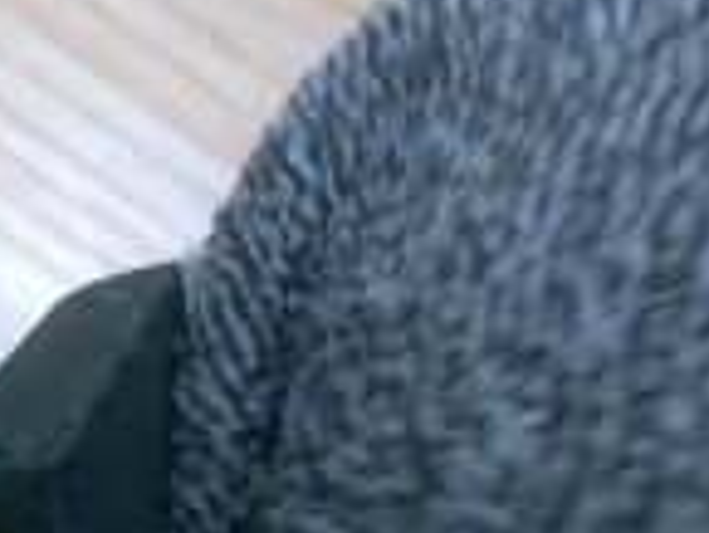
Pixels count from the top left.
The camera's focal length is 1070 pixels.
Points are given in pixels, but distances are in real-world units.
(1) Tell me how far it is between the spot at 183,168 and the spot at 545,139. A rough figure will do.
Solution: approx 7 cm
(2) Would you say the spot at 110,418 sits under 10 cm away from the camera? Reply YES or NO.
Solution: YES
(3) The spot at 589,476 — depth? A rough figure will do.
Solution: Estimated at 7 cm.
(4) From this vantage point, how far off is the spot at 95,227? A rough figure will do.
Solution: Roughly 14 cm.
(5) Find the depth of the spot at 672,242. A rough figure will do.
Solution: Its depth is about 8 cm.
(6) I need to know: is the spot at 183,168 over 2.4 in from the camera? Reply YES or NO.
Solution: YES
